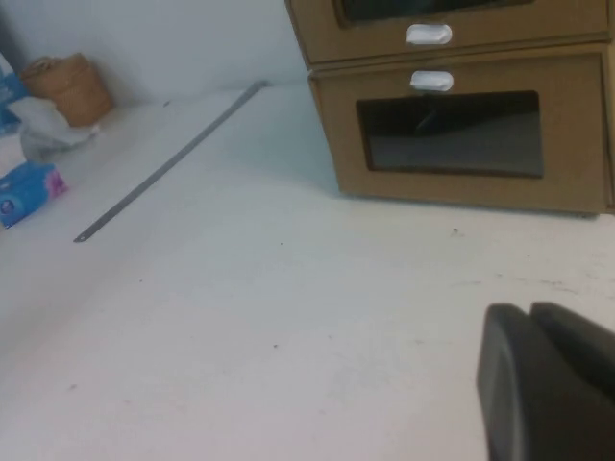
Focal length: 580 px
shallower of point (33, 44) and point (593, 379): point (593, 379)
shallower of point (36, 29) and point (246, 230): point (246, 230)
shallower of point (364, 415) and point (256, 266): point (364, 415)
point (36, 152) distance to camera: 1.266 m
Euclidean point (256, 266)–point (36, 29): 1.109 m
